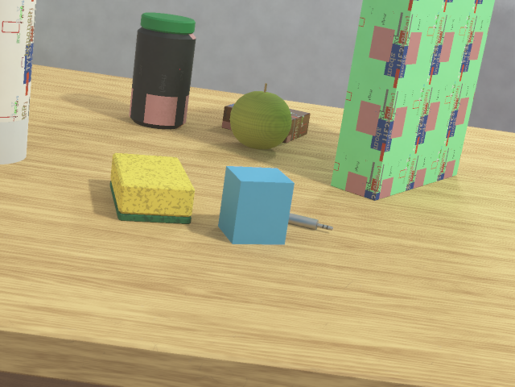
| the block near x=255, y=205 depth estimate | 669 millimeters |
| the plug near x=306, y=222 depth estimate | 730 millimeters |
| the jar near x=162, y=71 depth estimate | 973 millimeters |
